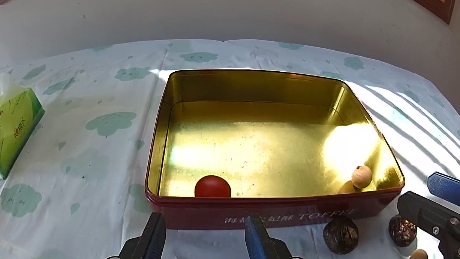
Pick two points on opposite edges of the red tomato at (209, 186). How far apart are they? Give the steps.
Actual size ≈ 2.8 cm
Edges: (195, 186), (229, 186)
Size in pixels = 229 − 195 = 34 px
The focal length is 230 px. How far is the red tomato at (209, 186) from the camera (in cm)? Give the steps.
Depth = focal length × actual size ÷ size in pixels = 230 × 2.8 ÷ 34 = 18.9 cm
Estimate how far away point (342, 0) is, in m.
0.43
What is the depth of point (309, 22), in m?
0.50
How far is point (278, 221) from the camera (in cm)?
17.7
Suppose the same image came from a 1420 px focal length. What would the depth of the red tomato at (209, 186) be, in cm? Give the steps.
Depth = focal length × actual size ÷ size in pixels = 1420 × 2.8 ÷ 34 = 116.9 cm
